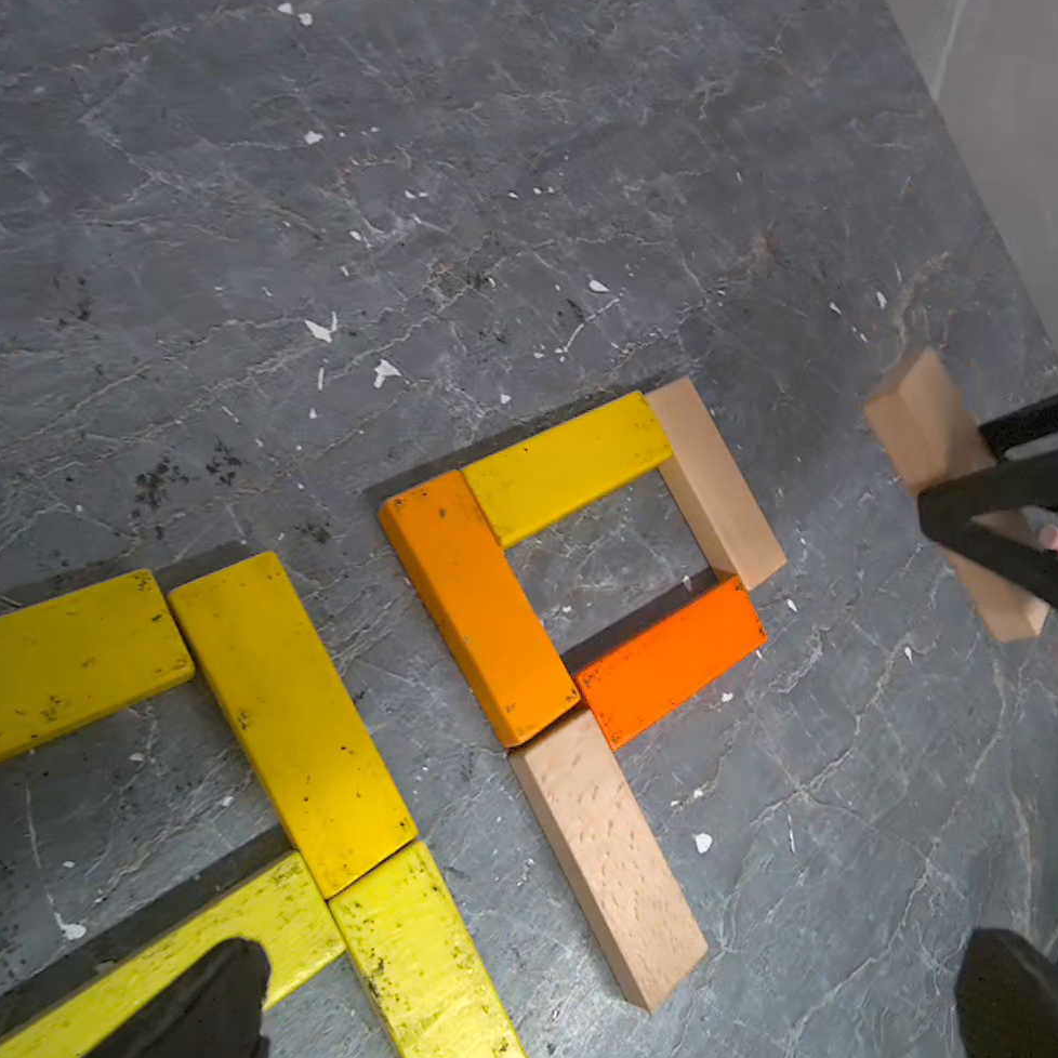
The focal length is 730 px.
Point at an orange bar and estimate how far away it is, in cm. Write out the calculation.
Location: (666, 665)
Edges: (651, 627), (695, 693)
Span in pixels = √((695 − 651)² + (693 − 627)²) = 79 px
Real span ≈ 2.9 cm
Distance = focal length × real span / span in pixels = 730 × 2.9 / 79 = 26.8 cm
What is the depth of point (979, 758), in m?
0.375
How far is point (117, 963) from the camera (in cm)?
17.8
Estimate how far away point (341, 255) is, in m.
0.265
